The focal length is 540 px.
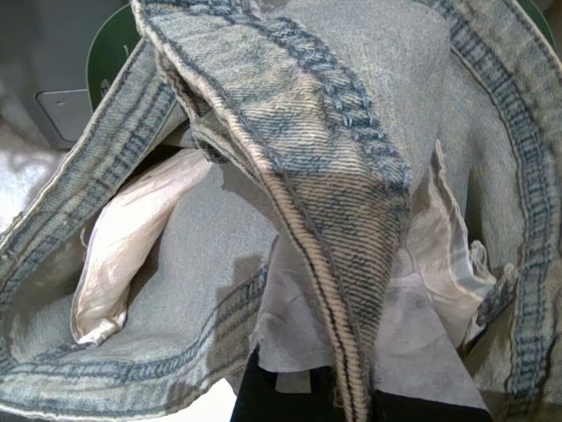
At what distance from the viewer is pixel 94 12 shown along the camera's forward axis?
48.1cm

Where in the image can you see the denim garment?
[337,159]

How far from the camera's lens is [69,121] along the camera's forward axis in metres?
0.63

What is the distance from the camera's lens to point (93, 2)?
0.47 meters

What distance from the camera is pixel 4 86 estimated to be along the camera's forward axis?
1.824ft
